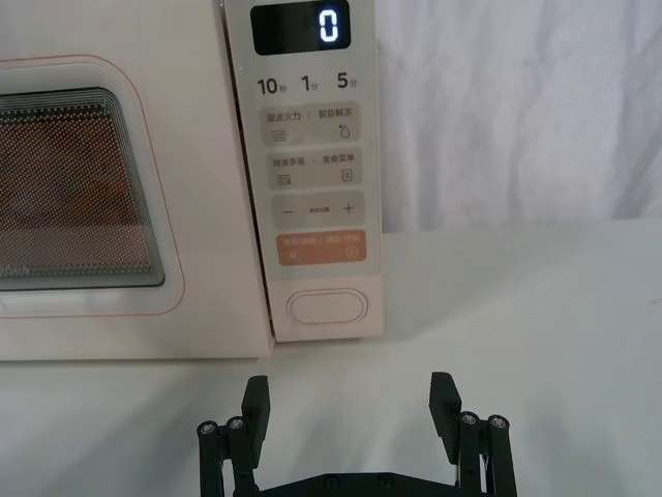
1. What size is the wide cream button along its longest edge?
2.3 inches
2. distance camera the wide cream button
11.6 inches
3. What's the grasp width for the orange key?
0.9 inches
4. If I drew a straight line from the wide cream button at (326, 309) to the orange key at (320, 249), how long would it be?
1.9 inches
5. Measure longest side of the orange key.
2.3 inches
